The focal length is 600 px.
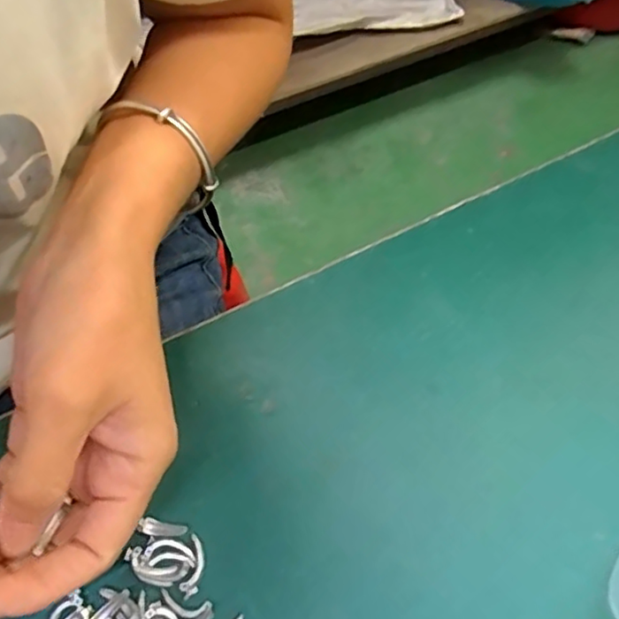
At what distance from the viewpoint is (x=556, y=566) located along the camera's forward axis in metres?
0.243

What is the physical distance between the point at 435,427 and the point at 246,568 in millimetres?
99

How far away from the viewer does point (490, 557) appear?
0.810 feet

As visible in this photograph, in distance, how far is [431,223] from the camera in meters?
0.306

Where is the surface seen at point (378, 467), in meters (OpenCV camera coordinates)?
(0.029, 0.067, 0.261)

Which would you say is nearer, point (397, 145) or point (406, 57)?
point (406, 57)

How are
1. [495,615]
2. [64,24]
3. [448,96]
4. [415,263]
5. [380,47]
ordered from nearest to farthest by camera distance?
[64,24]
[495,615]
[415,263]
[380,47]
[448,96]

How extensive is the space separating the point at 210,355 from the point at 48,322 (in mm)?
87

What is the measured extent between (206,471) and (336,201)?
3.153 ft

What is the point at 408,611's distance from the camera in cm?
23.7

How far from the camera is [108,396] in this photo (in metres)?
0.191

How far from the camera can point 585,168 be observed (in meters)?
0.322

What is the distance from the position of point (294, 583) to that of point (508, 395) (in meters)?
0.124

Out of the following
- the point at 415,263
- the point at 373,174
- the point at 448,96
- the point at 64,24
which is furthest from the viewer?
the point at 448,96

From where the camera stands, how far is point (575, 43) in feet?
4.341

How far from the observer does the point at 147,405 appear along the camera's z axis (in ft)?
0.670

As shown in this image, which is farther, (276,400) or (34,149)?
(276,400)

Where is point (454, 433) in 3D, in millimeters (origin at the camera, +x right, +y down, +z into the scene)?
(64, 54, 270)

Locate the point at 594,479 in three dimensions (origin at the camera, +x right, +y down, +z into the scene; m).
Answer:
(0.120, 0.071, 0.260)

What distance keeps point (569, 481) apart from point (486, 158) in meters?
1.031

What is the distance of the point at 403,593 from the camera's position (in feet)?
0.788

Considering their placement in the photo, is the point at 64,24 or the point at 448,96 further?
the point at 448,96

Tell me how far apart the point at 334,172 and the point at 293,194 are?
99mm
